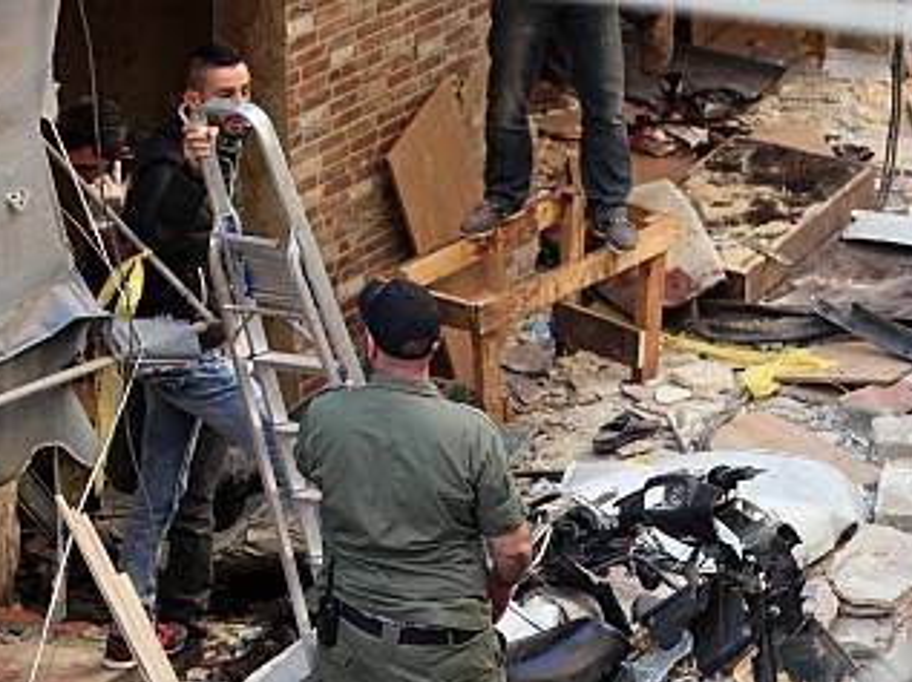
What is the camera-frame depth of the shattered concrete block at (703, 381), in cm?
1204.7
